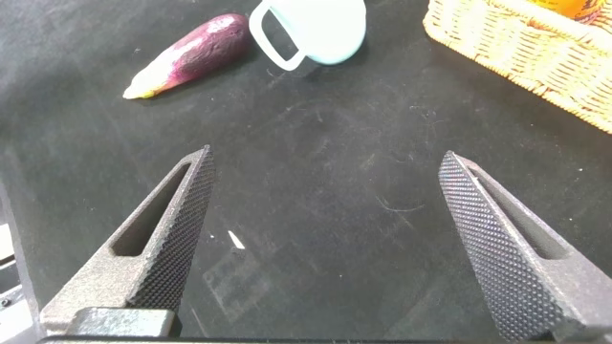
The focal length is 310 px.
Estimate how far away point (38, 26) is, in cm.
48.8
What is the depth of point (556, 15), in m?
0.199
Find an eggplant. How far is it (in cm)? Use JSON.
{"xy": [217, 43], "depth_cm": 32.6}
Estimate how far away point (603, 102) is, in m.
0.214
